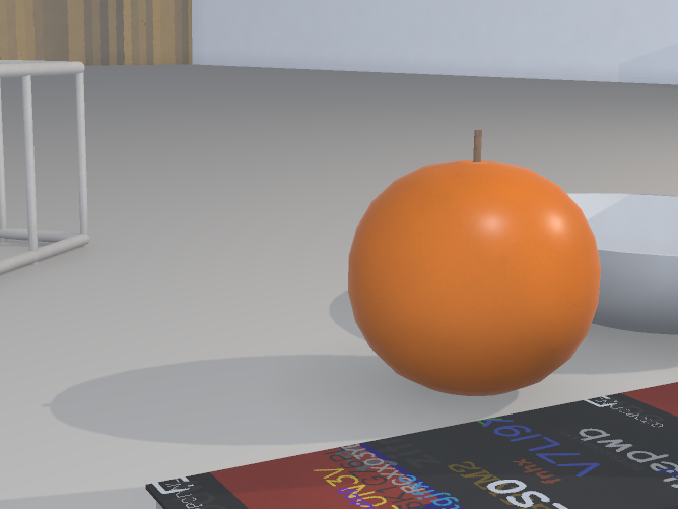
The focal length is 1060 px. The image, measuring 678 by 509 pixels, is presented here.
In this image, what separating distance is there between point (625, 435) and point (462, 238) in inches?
3.01

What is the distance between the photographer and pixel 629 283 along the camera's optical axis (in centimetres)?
39.9

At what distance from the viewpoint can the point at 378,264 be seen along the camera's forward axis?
33.2 centimetres

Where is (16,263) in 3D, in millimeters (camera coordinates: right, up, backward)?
(-159, -5, -524)

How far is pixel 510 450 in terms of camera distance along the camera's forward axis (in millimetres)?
266

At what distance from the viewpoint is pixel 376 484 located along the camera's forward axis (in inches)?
9.61

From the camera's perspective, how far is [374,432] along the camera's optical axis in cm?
32.1

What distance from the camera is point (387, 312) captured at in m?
0.331

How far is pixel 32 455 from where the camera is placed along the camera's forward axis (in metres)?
0.299

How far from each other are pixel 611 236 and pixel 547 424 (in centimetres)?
26.6

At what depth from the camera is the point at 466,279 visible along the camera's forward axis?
31.7 cm

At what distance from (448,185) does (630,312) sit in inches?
4.80

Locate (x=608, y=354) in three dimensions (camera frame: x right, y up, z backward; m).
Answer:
(0.103, -0.038, -0.407)

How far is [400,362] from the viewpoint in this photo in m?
0.339

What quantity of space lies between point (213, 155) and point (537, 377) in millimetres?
753

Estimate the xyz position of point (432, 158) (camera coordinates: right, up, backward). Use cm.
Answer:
(9.4, 9.5, -105.9)
